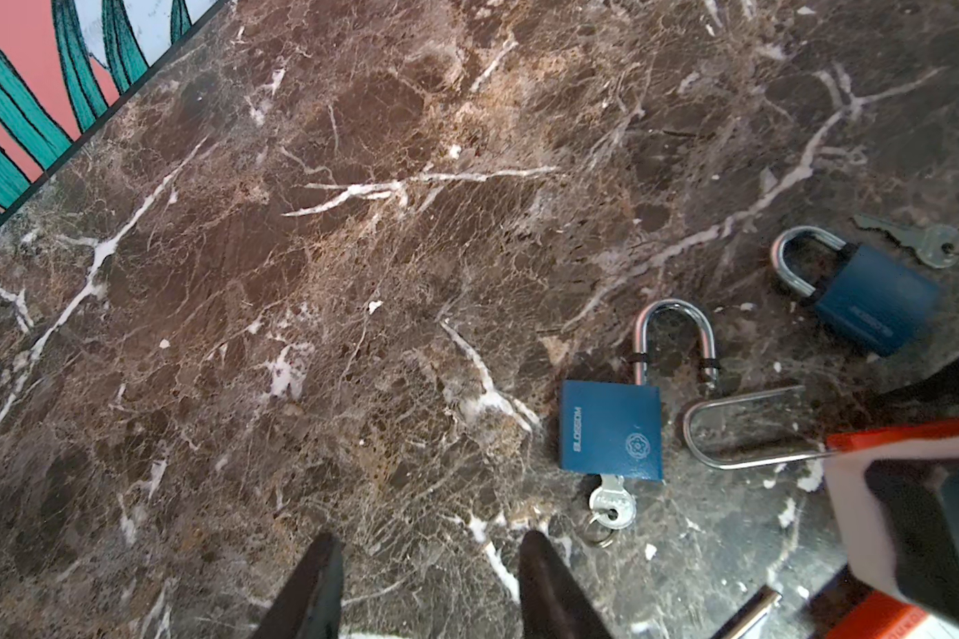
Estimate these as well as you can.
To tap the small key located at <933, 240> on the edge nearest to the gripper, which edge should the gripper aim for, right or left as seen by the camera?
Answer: left
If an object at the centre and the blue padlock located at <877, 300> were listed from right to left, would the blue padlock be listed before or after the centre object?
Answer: before
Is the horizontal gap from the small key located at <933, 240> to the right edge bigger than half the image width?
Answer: no
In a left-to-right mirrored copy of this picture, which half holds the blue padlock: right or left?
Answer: left
